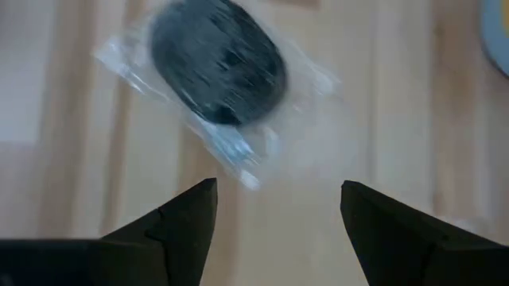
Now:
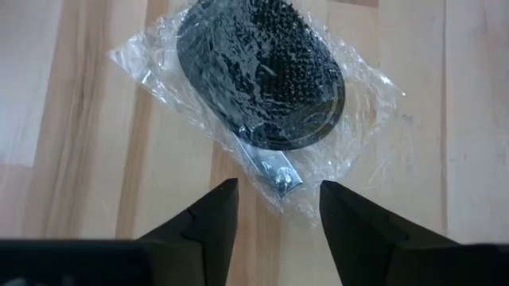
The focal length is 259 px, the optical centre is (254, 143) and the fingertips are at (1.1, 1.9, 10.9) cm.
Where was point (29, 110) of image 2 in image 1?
[30, 104]
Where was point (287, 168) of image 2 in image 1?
[240, 141]
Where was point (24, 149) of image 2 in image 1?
[26, 138]
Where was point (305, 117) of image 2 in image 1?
[255, 101]
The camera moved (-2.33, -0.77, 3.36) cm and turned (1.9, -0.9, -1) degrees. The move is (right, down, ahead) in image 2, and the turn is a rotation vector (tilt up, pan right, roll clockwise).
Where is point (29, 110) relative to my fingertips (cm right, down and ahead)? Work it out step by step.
In image 1: (30, 104)
Lens distortion: small, but the shift is too small to rely on once the turn is undone
Depth ≈ 13.0 cm
Right of the camera ≈ -11.5 cm
Down from the camera ≈ -1.7 cm
Offset = (right, down, depth) - fingertips = (-11.5, -1.7, 13.0) - (1.1, 1.9, 10.9) = (-12.6, -3.6, 2.1) cm
Between the fingers? no
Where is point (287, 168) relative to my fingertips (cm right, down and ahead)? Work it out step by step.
In image 1: (240, 141)
Lens distortion: small
Without the rotation = (240, 141) rotated by (-1.9, 0.9, 1) degrees = (244, 149)
Disparity in x = 244 - 287 = -43 px
Pixels from centre = 244 - 254 = -10 px
Depth = (focal length × move right - pixels from centre × move ahead) / disparity = (259 × (-2.33) - (-10) × 3.36) / (-43) = (-603.47 - (-33.6)) / (-43) = -569.87 / (-43) = 13.3 cm
Right of the camera = (x - centre x) × depth / focal length = (287 - 254) × 13.3 / 259 = 1.7 cm
Down from the camera = (y - centre y) × depth / focal length = (168 - 143) × 13.3 / 259 = 1.3 cm
Offset = (right, down, depth) - fingertips = (1.7, 1.3, 13.3) - (1.1, 1.9, 10.9) = (0.6, -0.6, 2.4) cm
Between the fingers? no
